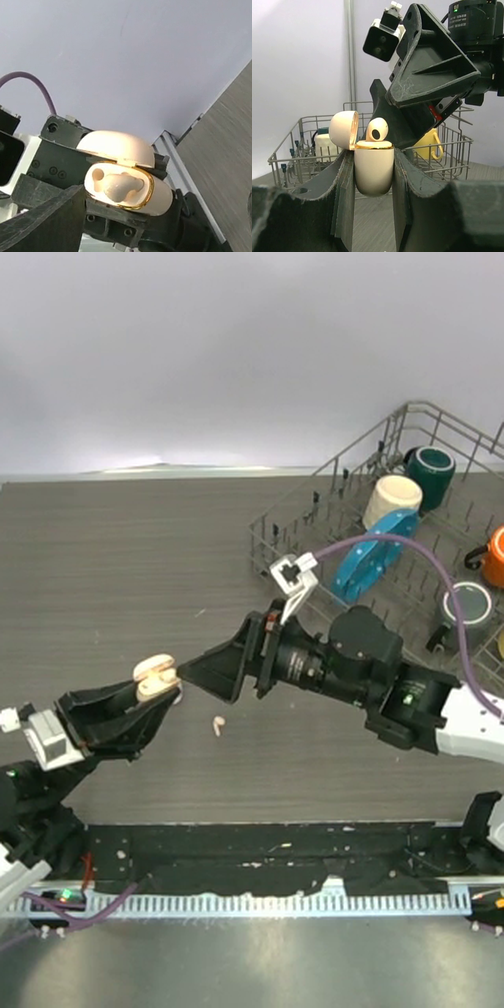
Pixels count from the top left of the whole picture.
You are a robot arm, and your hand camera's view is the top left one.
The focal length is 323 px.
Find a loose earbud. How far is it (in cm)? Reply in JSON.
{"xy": [119, 185], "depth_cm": 16.1}
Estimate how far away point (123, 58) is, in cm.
63.2
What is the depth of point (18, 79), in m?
0.592
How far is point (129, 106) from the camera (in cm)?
69.4
